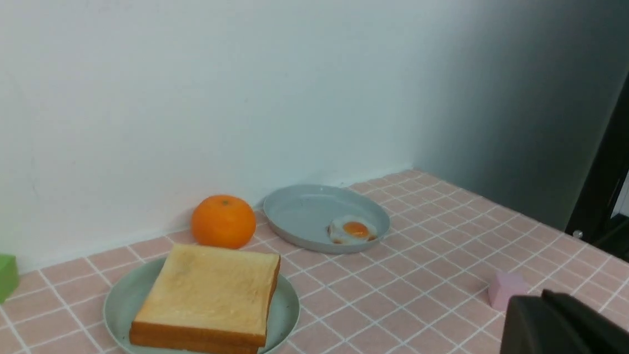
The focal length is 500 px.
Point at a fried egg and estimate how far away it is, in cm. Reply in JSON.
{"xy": [350, 229], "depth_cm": 76.1}
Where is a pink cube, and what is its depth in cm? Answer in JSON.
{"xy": [508, 285], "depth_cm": 64.9}
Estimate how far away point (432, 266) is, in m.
0.73
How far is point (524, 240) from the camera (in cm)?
87.5
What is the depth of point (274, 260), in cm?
55.6
